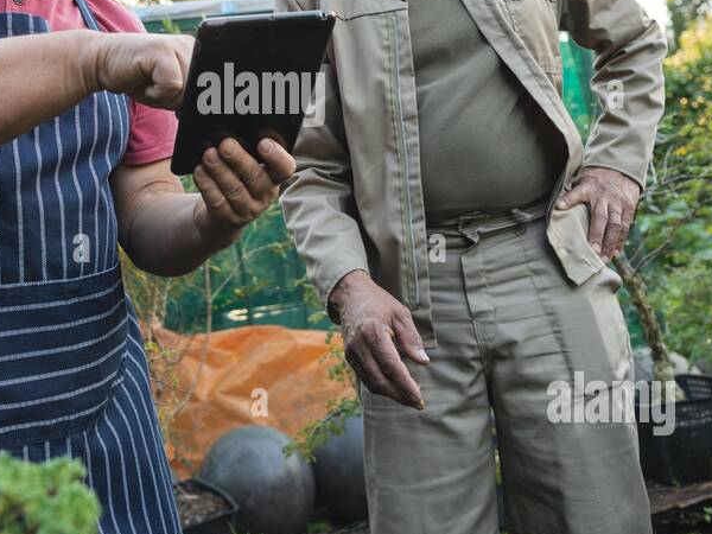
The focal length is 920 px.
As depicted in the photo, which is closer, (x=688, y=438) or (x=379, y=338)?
(x=379, y=338)

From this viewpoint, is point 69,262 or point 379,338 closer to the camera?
point 69,262

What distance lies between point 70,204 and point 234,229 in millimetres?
308

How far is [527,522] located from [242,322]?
3740 millimetres

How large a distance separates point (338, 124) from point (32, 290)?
1223 mm

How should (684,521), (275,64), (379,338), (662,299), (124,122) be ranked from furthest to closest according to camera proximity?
(662,299) → (684,521) → (379,338) → (124,122) → (275,64)

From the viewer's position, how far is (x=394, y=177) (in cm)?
244

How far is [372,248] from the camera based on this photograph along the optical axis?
2537 millimetres

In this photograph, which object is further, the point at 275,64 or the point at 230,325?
the point at 230,325

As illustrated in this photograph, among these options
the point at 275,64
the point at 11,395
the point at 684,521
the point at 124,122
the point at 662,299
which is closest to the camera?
the point at 275,64

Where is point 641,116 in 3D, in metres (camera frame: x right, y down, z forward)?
(0.80, -0.43, 2.64)

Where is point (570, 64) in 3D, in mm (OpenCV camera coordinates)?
(1542, -1470, 6708)

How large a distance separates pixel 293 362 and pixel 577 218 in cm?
342

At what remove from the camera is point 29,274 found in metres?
1.60

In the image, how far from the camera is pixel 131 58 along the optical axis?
3.97ft

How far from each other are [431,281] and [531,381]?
1.15 feet

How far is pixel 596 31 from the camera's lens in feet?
8.86

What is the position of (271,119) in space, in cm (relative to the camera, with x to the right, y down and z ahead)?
(-13, -23, 142)

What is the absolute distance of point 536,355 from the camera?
2451mm

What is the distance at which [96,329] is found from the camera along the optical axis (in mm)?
1713

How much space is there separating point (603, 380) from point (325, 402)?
118 inches

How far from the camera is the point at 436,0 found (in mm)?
2503

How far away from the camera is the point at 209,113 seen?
1339 millimetres
